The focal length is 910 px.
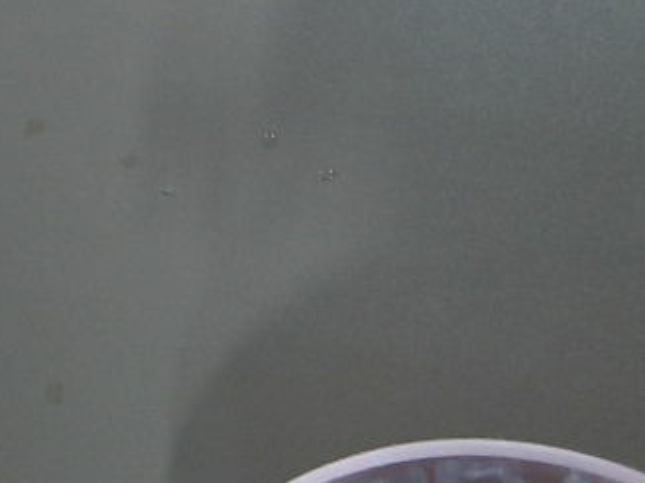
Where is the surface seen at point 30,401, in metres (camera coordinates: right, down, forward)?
(-0.110, 0.060, 0.342)

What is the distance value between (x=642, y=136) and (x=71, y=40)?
0.212 meters

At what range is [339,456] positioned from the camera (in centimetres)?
32.6

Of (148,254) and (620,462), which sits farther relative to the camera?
(148,254)

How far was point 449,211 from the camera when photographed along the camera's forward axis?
32.4cm

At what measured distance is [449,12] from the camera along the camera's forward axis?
1.068ft

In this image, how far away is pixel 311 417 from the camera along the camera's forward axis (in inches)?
12.91

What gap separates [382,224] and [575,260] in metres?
0.066

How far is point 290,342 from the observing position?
330mm

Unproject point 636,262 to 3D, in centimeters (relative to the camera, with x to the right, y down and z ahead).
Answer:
(10.5, 0.6, 31.5)

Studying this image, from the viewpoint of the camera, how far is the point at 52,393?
341 mm

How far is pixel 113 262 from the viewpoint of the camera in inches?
13.36

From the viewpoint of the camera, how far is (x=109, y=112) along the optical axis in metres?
0.341

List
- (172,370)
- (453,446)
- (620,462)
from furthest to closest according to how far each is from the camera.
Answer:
(172,370) > (620,462) > (453,446)

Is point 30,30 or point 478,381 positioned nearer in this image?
point 478,381

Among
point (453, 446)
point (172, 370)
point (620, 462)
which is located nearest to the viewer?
point (453, 446)

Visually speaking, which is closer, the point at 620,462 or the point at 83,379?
the point at 620,462

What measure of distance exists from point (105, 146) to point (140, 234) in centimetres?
3.7

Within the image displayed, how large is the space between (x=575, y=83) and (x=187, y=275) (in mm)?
154

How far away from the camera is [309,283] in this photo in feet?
1.081

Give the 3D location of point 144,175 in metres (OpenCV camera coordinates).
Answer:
(-0.067, -0.025, 0.339)

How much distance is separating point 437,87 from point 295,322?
0.323ft

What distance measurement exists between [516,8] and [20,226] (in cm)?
20.2
